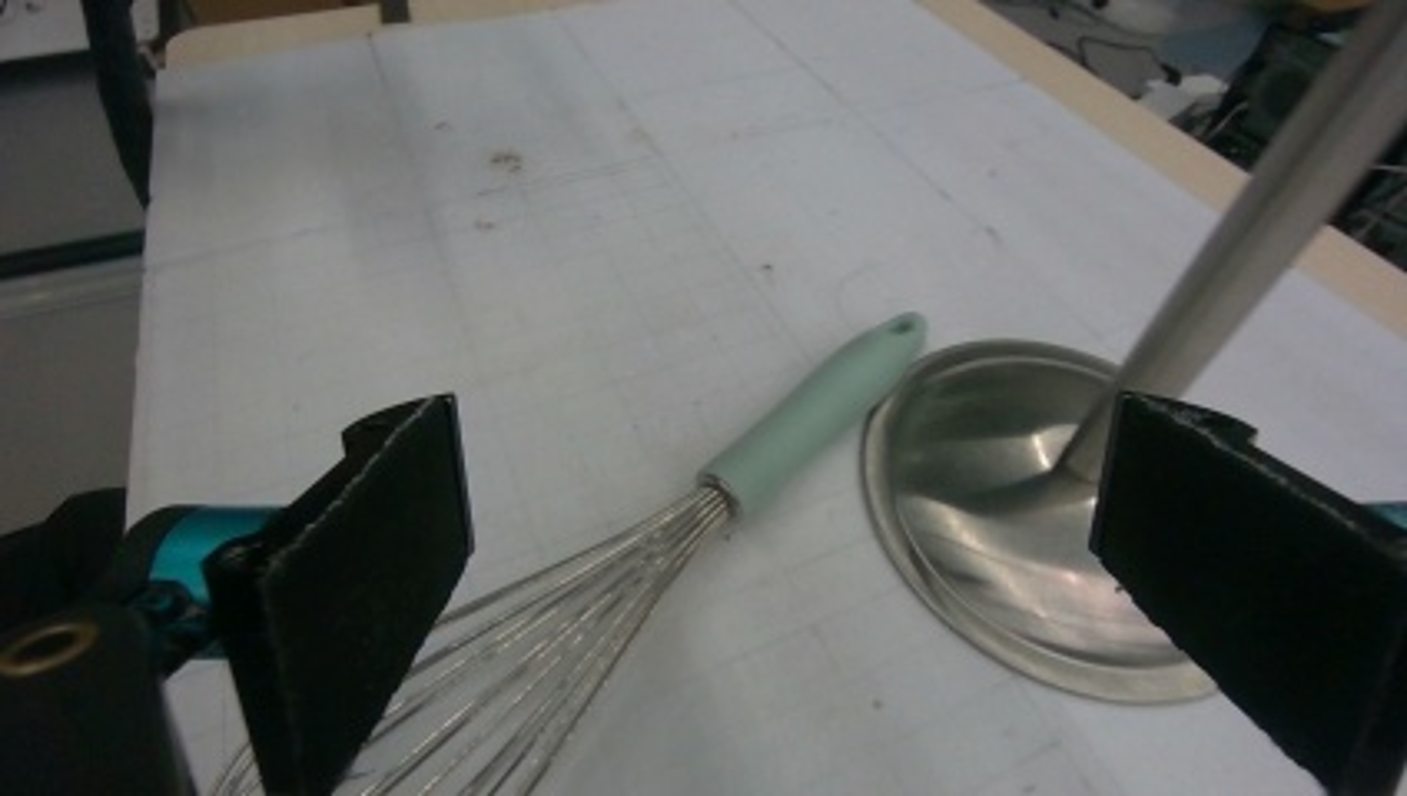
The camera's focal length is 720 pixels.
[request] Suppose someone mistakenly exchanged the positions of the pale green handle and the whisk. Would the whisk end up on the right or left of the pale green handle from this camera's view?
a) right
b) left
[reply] a
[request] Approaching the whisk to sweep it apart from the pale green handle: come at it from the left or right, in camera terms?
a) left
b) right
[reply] b
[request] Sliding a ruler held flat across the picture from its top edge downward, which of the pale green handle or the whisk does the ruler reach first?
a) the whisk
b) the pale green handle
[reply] b
